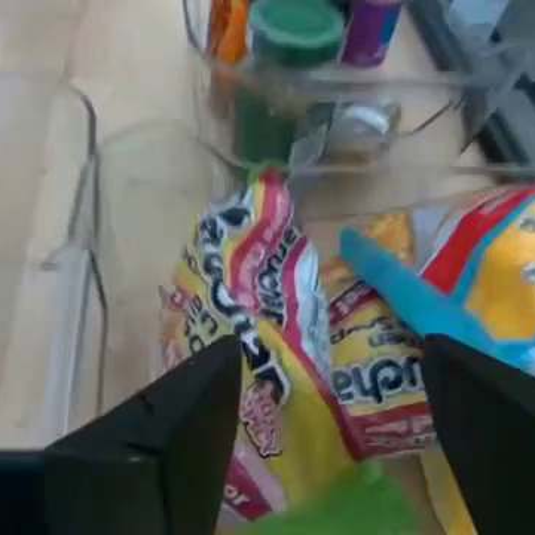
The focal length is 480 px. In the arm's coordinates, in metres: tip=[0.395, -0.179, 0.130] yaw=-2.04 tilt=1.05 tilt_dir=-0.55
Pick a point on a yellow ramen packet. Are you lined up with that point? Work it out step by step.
Yellow ramen packet: pixel (259, 321)
Going straight down, the gripper lands at: (315, 390)
Error right in the image ≈ -0.015 m
Error up in the image ≈ 0.019 m
Image right, in the arm's axes = (cos(yaw), sin(yaw)) = (cos(-2.04), sin(-2.04)) = (-0.452, -0.892)
Image up, in the arm's axes = (-sin(yaw), cos(yaw)) = (0.892, -0.452)
Move = error right × image right + error up × image up = -0.015 × (-0.452, -0.892) + 0.019 × (0.892, -0.452) = (0.024, 0.005) m
New position = tip + move = (0.395, -0.179) + (0.024, 0.005) = (0.419, -0.174) m
Length of the move = √(0.024² + 0.005²) = 0.025 m
Lined up (within 0.02 m)? 0.025 ≥ 0.02, so no
